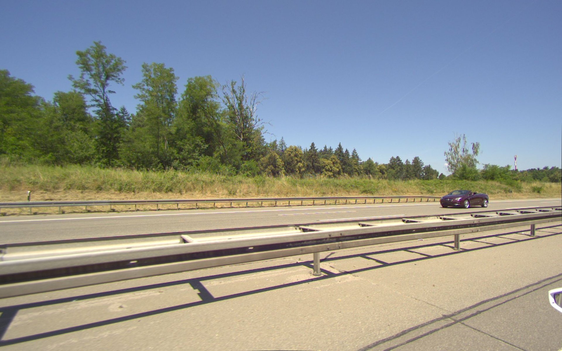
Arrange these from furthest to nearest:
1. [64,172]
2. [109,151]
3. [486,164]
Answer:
[486,164], [109,151], [64,172]

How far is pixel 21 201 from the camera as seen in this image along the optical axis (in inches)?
639

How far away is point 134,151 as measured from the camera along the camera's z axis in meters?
33.3

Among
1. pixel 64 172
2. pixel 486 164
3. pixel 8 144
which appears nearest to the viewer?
pixel 64 172

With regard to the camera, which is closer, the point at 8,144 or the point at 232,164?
the point at 8,144

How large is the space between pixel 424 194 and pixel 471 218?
31.8 meters

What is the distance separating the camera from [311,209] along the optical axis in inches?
731

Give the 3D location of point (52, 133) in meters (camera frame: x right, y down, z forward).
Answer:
(-23.46, -4.29, 29.36)

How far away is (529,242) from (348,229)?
238 inches

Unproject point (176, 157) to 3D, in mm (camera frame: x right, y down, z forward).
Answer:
(-14653, -2637, 39430)

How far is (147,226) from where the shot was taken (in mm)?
10057

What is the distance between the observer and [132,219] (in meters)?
12.9

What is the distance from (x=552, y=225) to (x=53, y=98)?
178 feet

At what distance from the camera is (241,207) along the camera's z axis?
20827mm

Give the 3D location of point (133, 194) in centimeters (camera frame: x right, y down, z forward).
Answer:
(-1111, 121, 2132)

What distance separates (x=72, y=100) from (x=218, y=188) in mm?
31970

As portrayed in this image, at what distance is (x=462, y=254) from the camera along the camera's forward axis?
5.93 meters

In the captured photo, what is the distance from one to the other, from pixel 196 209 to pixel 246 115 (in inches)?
1188

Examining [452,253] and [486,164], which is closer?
[452,253]

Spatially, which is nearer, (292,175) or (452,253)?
(452,253)

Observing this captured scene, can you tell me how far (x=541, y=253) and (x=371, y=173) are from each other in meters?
33.6

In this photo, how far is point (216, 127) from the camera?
39.6 meters

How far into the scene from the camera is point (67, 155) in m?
34.6
